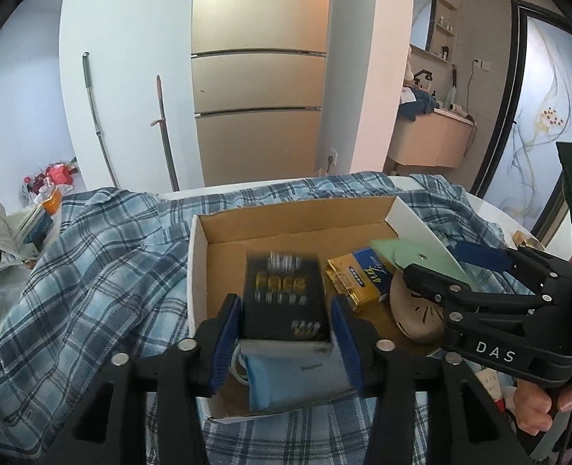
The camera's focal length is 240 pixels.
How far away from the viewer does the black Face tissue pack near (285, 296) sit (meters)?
0.121
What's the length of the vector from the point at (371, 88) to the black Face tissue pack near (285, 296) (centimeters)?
119.5
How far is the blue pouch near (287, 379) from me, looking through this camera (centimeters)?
11.6
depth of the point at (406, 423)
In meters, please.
0.039
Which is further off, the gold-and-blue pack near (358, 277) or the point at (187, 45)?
point at (187, 45)
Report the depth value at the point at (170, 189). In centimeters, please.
146.7
